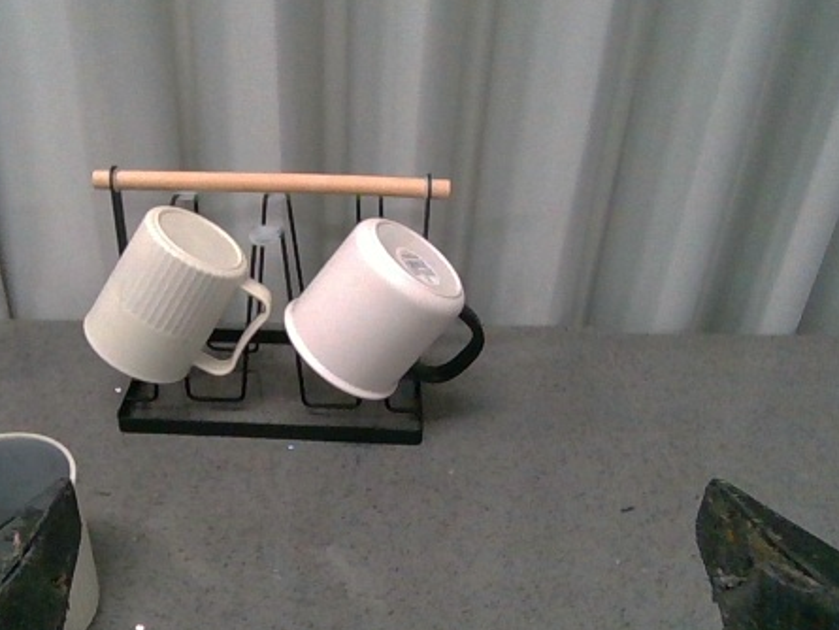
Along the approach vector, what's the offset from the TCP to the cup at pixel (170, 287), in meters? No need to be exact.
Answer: 0.35
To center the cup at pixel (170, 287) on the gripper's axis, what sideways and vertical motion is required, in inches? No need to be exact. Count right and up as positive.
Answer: (-4, -6)
